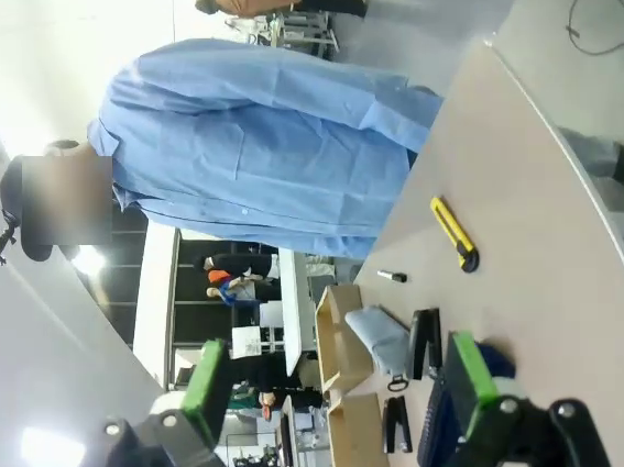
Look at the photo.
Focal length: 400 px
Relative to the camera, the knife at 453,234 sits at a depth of 54.1 centimeters.
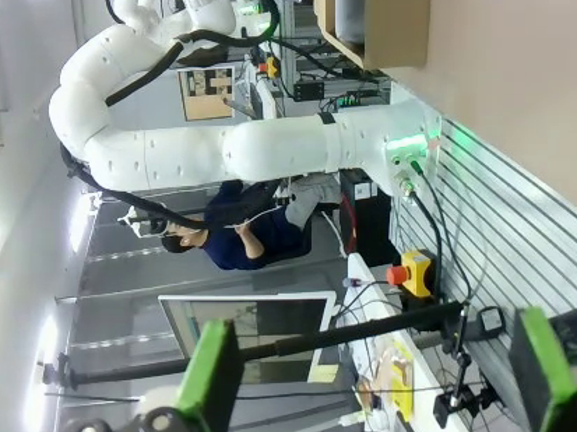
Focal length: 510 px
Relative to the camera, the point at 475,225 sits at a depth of 80.4 centimeters.
